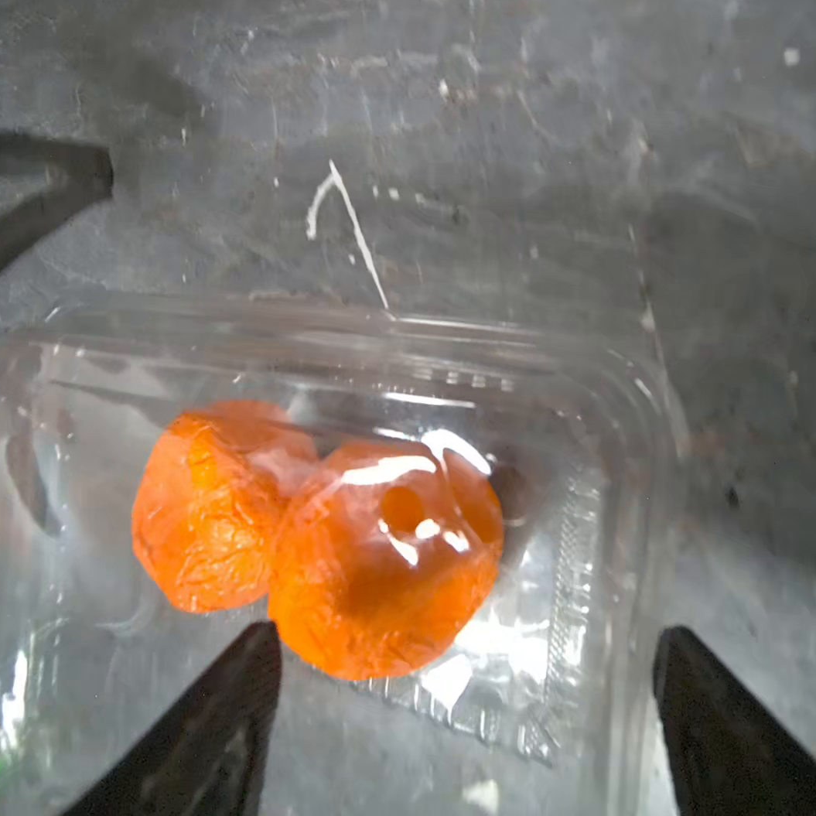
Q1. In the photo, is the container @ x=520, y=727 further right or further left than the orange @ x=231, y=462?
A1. right

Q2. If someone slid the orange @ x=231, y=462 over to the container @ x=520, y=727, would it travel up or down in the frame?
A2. down

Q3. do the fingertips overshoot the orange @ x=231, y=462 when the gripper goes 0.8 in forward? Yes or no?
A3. No

